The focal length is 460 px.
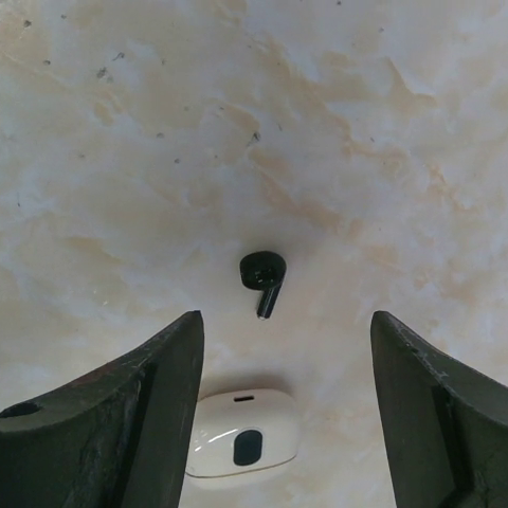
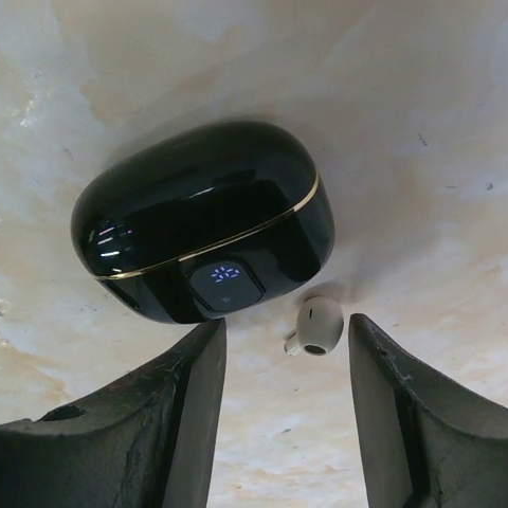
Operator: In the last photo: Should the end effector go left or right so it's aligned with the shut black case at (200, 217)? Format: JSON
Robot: {"result": "left"}
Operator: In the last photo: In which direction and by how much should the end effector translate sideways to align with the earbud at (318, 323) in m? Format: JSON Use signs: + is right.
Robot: {"right_m": 0.010}
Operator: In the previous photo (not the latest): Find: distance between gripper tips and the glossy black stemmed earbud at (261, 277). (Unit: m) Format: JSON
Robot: {"result_m": 0.033}
